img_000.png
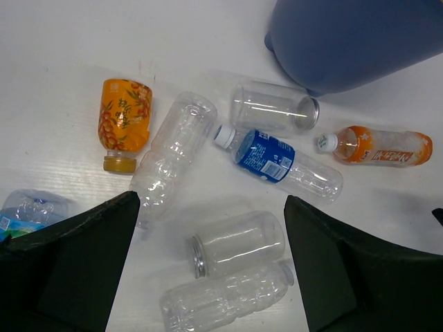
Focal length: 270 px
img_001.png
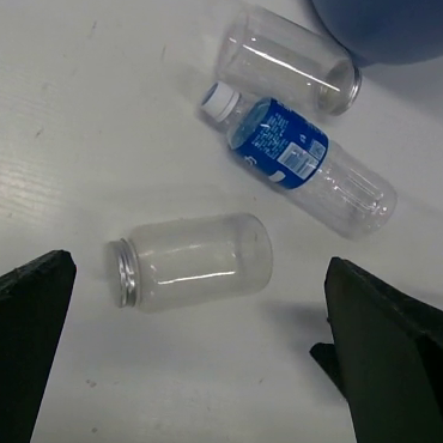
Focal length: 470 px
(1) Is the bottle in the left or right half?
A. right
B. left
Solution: A.
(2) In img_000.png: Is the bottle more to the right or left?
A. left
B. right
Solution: B.
